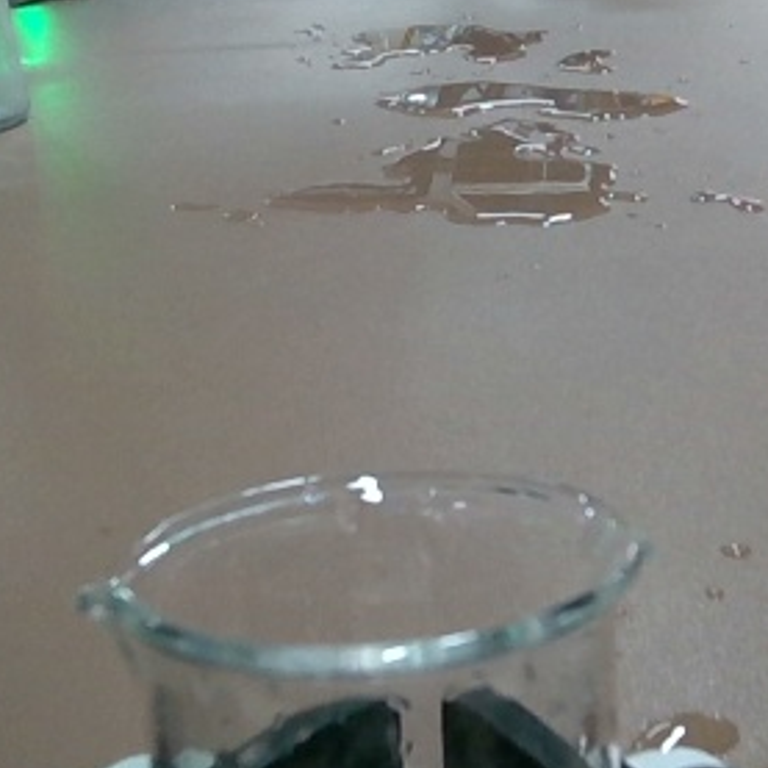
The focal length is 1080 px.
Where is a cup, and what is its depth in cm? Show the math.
Location: (372, 655)
Endpoints: (153, 716), (614, 716)
Apparent size = 614 − 153 = 461 px
Actual size ≈ 4.5 cm
Depth = focal length × actual size / apparent size = 1080 × 4.5 / 461 = 10.5 cm
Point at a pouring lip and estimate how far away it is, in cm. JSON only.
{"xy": [467, 647], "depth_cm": 10.0}
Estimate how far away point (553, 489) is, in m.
0.23
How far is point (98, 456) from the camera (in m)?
0.26
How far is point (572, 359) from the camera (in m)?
0.29
